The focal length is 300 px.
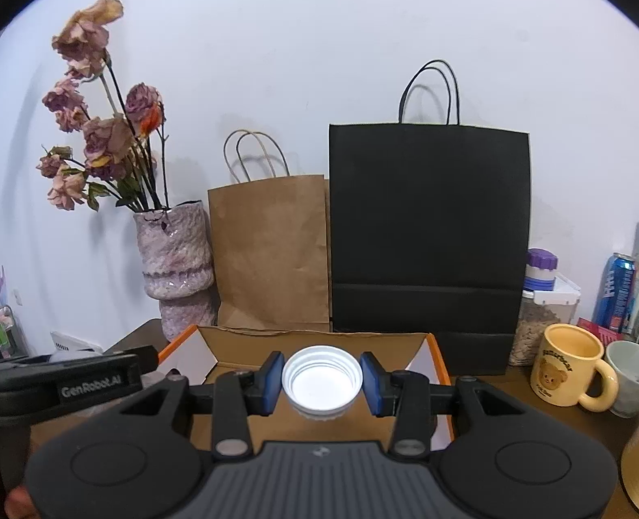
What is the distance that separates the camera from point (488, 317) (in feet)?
1.141

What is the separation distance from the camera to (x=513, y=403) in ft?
0.210

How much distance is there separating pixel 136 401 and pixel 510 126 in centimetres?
53.7

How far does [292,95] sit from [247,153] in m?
0.125

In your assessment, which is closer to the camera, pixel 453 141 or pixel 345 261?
pixel 453 141

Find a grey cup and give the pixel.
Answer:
[631,376]

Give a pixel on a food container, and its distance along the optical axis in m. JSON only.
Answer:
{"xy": [541, 315], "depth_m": 0.334}

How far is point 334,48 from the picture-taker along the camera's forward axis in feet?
1.344

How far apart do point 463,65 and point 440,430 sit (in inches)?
19.74

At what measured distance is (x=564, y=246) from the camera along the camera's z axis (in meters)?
0.400

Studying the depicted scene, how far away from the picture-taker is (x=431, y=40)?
1.209 feet

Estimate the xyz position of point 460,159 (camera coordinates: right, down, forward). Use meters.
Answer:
(0.166, -0.122, 0.318)

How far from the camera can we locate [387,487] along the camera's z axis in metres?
0.041

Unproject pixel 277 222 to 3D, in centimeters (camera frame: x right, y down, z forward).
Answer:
(-6.2, -5.5, 44.5)

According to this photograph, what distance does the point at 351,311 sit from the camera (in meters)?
0.393

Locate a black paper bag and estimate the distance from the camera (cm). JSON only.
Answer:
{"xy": [427, 234], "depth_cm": 34.9}

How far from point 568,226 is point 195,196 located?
0.685 m

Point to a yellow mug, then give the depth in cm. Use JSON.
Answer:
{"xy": [566, 372], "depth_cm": 25.7}

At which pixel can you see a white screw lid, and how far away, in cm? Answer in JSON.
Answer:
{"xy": [322, 384], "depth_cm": 12.0}

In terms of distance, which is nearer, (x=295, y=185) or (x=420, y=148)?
(x=420, y=148)

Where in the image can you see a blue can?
(616, 291)

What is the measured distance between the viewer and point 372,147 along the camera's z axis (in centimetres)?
34.4

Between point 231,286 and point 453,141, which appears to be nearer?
point 453,141
